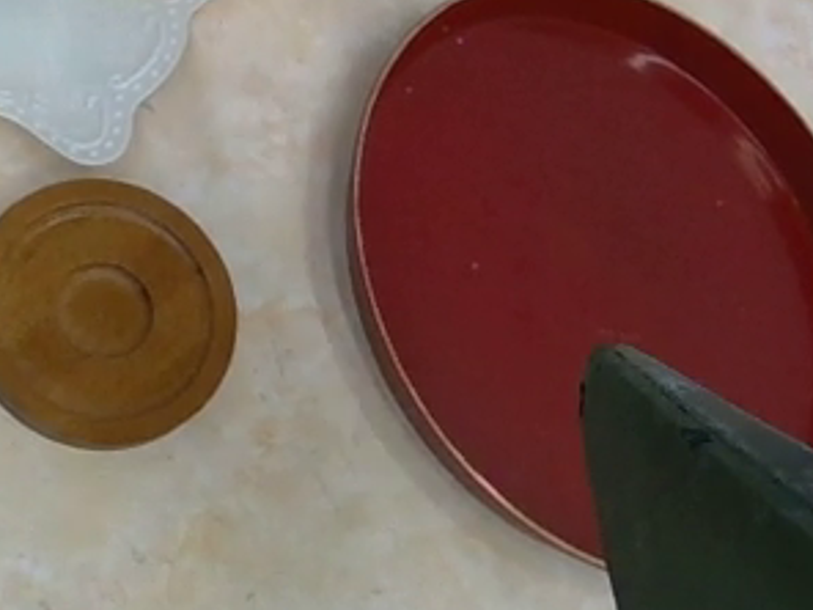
Q1. Is the brown disc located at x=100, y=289 more than 20 centimeters in width?
1. No
2. Yes
A1. 1. No

Q2. Does the brown disc have to move left or right to be centred horizontally in the picture?
1. right
2. left
A2. 1. right

